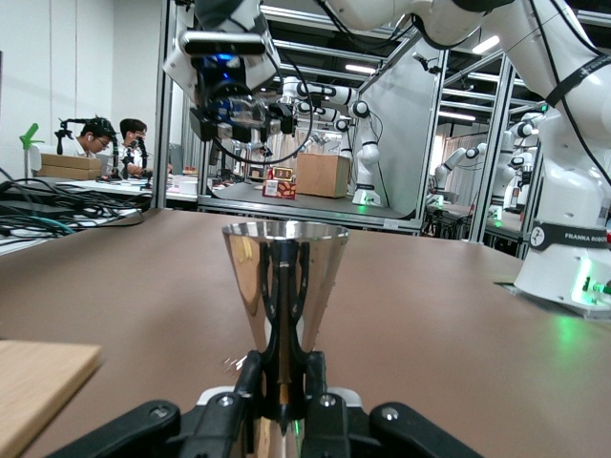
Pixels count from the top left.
State how much farther from the camera the spot at pixel (402, 99) is than the spot at pixel (290, 432). Round it. Answer: The gap is 241 cm.
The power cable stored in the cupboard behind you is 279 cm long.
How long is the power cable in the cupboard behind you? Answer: 279 cm
Please identify which of the spot at pixel (205, 345) and the spot at pixel (331, 187) is nearest the camera. Answer: Pretty sure it's the spot at pixel (205, 345).
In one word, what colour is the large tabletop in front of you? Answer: Brown
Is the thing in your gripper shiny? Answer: Yes, it's shiny.
What distance separates the cup @ (285, 272) from the camera? Round it. Answer: The depth is 11 cm.
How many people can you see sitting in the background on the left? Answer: Two people
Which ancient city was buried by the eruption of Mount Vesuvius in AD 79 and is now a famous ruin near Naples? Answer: The city was Pompeii.
